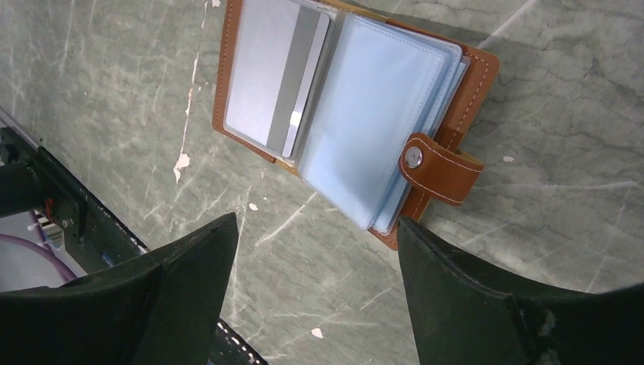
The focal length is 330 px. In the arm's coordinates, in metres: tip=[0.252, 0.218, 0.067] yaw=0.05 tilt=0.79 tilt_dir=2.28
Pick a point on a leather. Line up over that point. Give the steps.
Leather: pixel (481, 72)
Spot straight below the gripper: (353, 199)
Offset right in the image ≈ 0.056 m
Offset up in the image ≈ 0.065 m
Image right, in the arm's axes = (cos(yaw), sin(yaw)) = (cos(0.05), sin(0.05)) = (0.999, 0.050)
Image up, in the arm's axes = (-sin(yaw), cos(yaw)) = (-0.050, 0.999)
Move = offset right × image right + offset up × image up = 0.056 × (0.999, 0.050) + 0.065 × (-0.050, 0.999) = (0.053, 0.068) m
Goal = tip + move = (0.252, 0.218) + (0.053, 0.068) = (0.305, 0.286) m
Length of the move = √(0.053² + 0.068²) = 0.086 m
Lined up before moving (within 0.02 m)? 0.086 ≥ 0.02, so no
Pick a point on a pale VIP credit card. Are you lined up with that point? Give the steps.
Pale VIP credit card: pixel (282, 26)
Spot straight below the gripper: (353, 199)
Offset right in the image ≈ -0.049 m
Offset up in the image ≈ 0.093 m
Image right, in the arm's axes = (cos(yaw), sin(yaw)) = (cos(0.05), sin(0.05)) = (0.999, 0.050)
Image up, in the arm's axes = (-sin(yaw), cos(yaw)) = (-0.050, 0.999)
Move = offset right × image right + offset up × image up = -0.049 × (0.999, 0.050) + 0.093 × (-0.050, 0.999) = (-0.054, 0.090) m
Goal = tip + move = (0.252, 0.218) + (-0.054, 0.090) = (0.198, 0.308) m
Length of the move = √((-0.054)² + 0.090²) = 0.105 m
Lined up (within 0.02 m)? 0.105 ≥ 0.02, so no
